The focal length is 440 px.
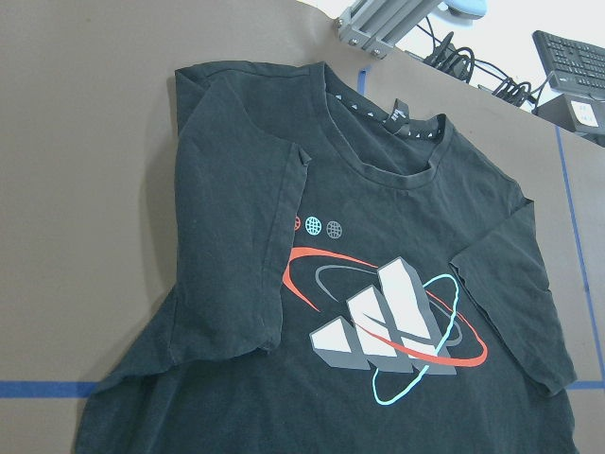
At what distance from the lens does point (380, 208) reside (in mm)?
465

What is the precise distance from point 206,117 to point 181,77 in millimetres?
54

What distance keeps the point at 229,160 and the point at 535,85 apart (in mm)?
820

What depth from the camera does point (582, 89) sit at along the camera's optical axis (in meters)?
1.014

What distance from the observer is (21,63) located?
32.3 centimetres

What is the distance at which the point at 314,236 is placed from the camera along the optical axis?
414mm

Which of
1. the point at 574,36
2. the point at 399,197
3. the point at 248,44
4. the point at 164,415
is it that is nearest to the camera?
the point at 164,415

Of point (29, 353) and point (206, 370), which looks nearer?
point (29, 353)

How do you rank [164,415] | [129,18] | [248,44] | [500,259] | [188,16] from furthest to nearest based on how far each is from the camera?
[500,259]
[248,44]
[188,16]
[129,18]
[164,415]

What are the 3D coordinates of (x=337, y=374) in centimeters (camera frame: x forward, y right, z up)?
(38.6, 3.0, -12.7)

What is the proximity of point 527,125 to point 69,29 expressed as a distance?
2.016 feet

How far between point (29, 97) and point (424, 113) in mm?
422

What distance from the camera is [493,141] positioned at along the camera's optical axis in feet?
1.999

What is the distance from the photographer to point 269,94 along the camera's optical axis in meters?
0.427

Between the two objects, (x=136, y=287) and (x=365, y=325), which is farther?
(x=365, y=325)

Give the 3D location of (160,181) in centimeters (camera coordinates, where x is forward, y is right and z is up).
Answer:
(35.3, -11.4, 3.9)

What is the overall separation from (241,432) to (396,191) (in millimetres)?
286

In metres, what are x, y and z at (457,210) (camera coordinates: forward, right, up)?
(0.522, 0.183, 0.023)

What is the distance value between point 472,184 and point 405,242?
152 millimetres

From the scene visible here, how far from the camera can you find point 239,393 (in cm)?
33.6

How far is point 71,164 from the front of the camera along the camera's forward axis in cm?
32.2

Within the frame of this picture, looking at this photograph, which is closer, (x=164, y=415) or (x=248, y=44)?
(x=164, y=415)

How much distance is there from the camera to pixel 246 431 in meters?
0.330
